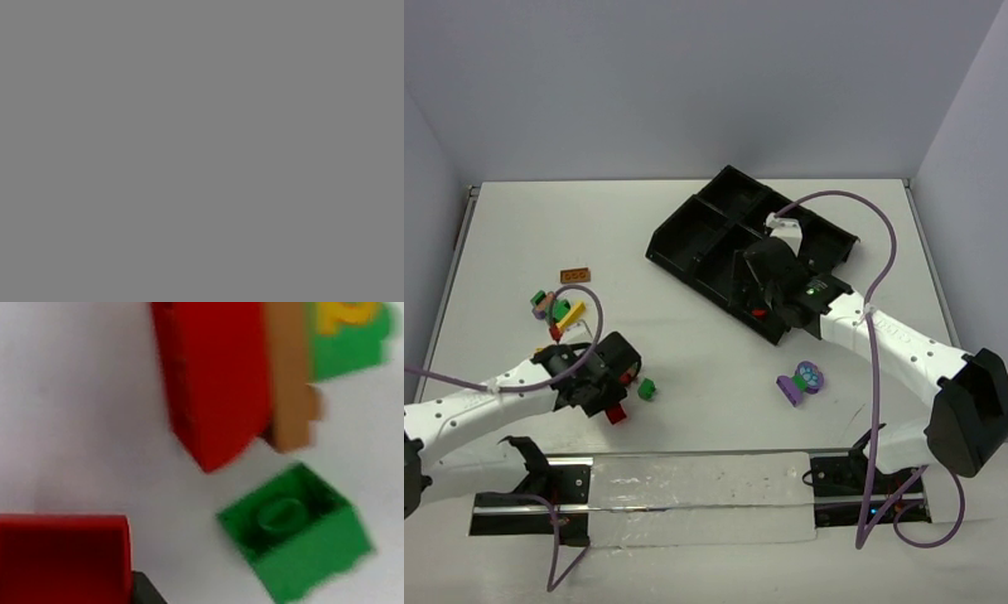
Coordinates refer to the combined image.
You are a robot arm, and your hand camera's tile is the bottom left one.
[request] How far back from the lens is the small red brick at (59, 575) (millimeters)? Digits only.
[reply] 130
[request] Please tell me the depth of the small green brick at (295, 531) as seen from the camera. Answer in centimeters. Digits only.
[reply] 17.4
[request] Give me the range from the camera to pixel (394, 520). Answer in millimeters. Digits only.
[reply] 215
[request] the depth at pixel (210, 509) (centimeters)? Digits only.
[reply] 19.1
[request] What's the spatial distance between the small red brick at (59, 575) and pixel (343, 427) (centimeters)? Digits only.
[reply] 10.4
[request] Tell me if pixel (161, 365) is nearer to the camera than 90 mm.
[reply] Nope.
